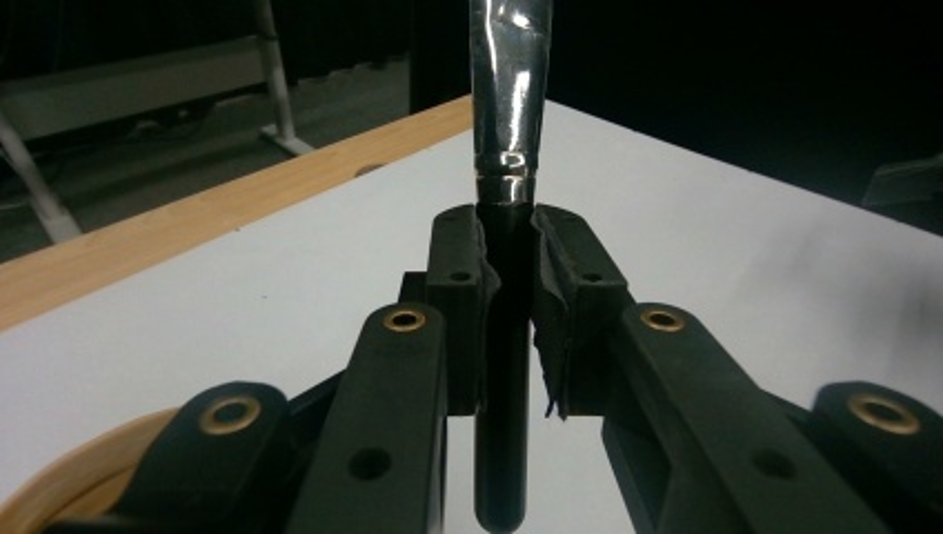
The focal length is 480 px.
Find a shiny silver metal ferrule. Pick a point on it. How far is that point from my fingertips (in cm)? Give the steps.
Where the fingertips would meet: at (514, 275), depth ≈ 11.2 cm
Shiny silver metal ferrule: at (501, 72), depth ≈ 8.7 cm
Ahead = object depth - fingertip depth = 8.7 - 11.2 = -2.5 cm
Right of the fingertips ≈ -0.4 cm
Down from the fingertips ≈ -3.7 cm
Distance = √(ahead² + right² + down²) = √((-2.5)² + (-0.4)² + (-3.7)²) = 4.5 cm
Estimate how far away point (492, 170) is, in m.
0.091
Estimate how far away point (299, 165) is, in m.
0.472
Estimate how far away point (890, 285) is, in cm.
35.8
